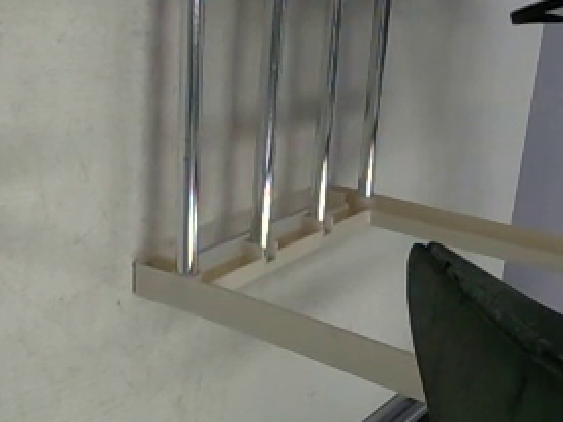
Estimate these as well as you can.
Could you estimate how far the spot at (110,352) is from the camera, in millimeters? about 365mm
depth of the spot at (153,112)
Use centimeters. about 35.2cm
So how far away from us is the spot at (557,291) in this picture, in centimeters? about 94.3cm
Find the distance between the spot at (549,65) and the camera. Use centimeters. about 91.6cm
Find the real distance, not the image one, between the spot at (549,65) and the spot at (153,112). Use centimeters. about 67.9cm
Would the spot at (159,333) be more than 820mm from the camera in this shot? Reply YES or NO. NO
